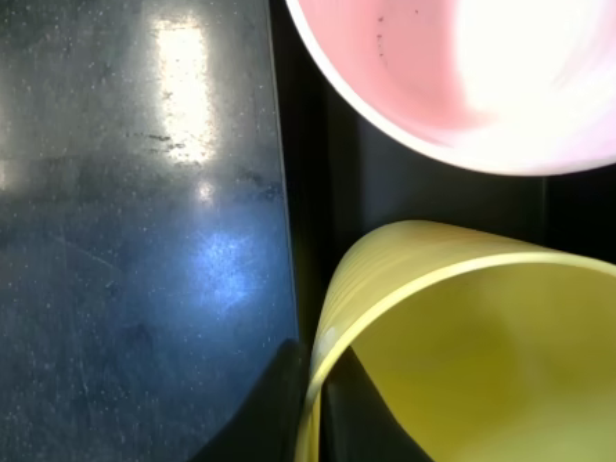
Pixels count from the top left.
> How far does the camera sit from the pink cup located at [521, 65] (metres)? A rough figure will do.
Depth: 0.14 m.
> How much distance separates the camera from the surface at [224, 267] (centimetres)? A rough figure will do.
Its depth is about 17 cm.
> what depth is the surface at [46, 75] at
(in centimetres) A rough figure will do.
It's 16 cm away.
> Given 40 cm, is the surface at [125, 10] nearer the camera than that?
yes
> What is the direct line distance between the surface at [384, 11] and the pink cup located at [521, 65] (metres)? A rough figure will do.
Best guess: 0.05 m.
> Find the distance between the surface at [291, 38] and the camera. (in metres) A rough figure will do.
It's 0.15 m away.
